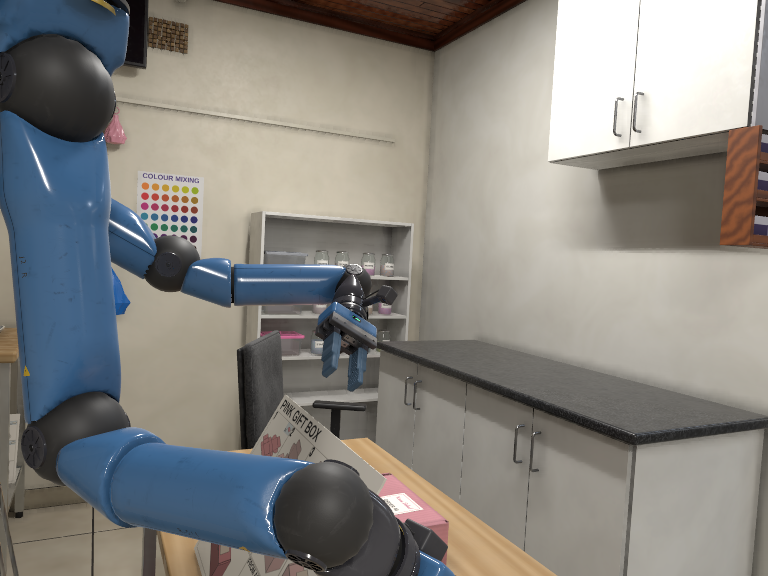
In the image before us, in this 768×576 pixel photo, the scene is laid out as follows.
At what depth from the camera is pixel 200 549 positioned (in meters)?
0.99

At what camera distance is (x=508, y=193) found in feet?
9.65

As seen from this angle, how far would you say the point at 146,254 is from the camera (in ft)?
3.15

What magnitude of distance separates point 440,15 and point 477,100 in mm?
542

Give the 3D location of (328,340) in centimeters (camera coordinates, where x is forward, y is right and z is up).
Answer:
(95.1, -9.0, -8.5)

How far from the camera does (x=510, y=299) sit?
290.8 cm

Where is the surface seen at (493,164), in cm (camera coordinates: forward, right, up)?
(305.9, 56.9, 64.2)

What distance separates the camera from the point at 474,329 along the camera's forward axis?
10.423 ft

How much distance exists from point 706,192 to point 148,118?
2.52 metres

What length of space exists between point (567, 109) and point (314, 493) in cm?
209.5

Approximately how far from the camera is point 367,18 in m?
3.38

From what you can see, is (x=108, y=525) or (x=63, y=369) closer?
(x=63, y=369)

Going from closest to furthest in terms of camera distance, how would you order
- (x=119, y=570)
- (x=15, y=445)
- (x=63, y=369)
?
(x=63, y=369), (x=119, y=570), (x=15, y=445)

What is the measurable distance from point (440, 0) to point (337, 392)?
7.279ft

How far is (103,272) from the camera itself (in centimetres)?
61.5

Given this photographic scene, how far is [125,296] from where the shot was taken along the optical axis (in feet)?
9.36

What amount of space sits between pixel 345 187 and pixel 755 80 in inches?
87.46

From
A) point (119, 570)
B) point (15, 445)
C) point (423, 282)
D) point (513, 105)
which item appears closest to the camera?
point (119, 570)

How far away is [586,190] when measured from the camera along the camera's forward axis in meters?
2.47

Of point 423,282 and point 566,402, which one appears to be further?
point 423,282

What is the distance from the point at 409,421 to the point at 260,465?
2.22 meters

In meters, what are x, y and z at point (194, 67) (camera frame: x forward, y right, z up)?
(3.024, -0.973, 1.132)

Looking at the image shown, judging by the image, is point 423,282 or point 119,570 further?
point 423,282
